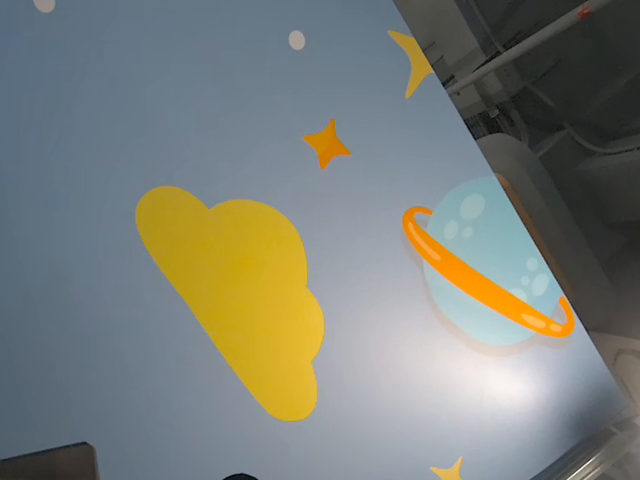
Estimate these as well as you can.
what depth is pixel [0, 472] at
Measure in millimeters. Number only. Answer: 145
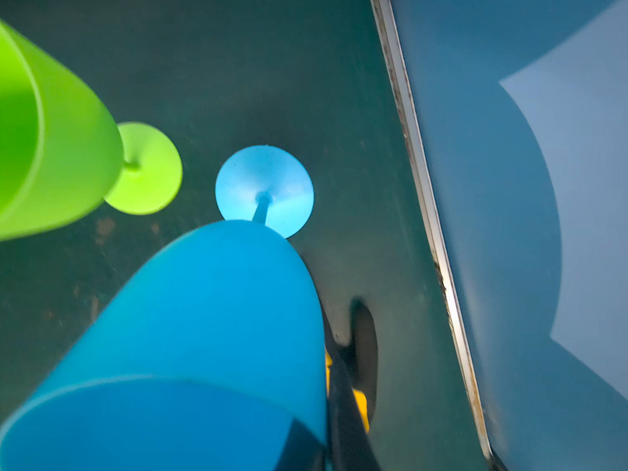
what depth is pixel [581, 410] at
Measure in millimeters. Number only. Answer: 256
